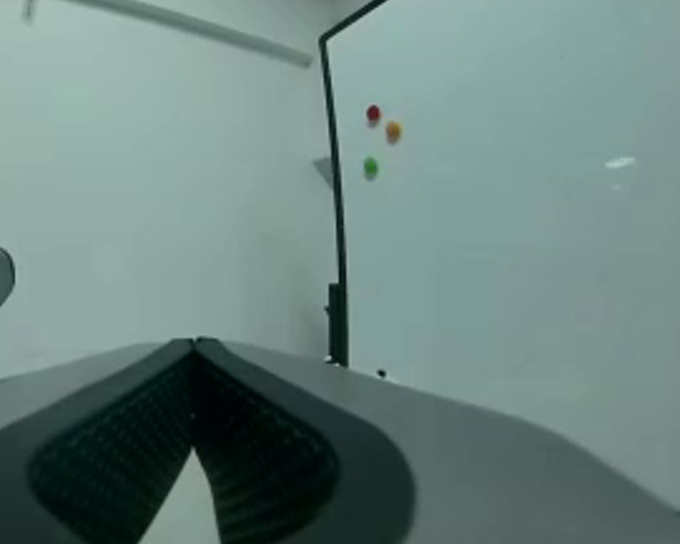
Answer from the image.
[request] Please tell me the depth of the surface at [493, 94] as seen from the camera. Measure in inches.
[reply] ~21.6 inches
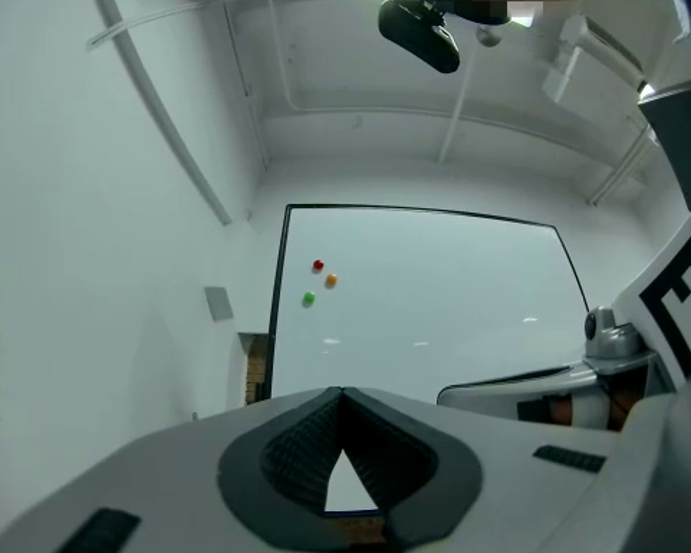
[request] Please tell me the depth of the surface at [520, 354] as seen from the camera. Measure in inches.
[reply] ~20.2 inches
